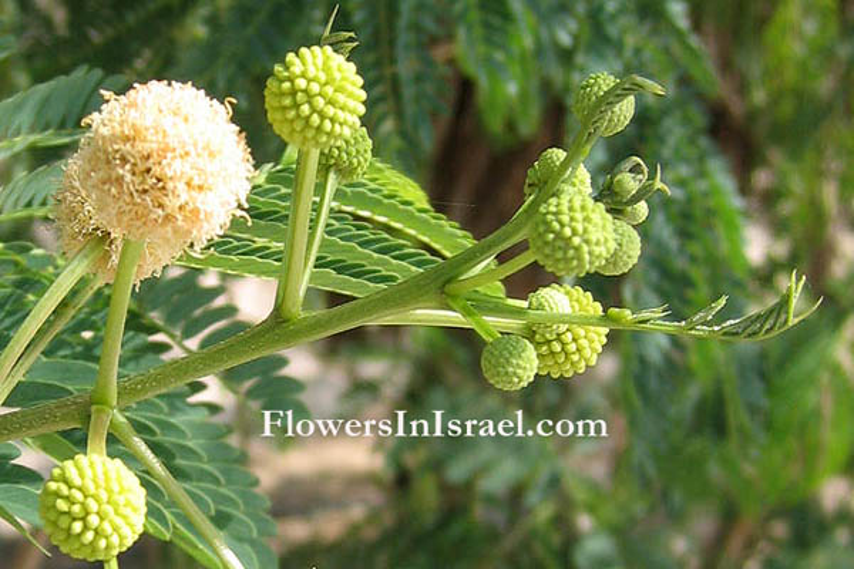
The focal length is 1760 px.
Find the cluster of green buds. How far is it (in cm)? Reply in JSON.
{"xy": [575, 246], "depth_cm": 20.5}
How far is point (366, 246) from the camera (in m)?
0.255
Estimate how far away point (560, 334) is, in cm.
22.7
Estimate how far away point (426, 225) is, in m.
0.273
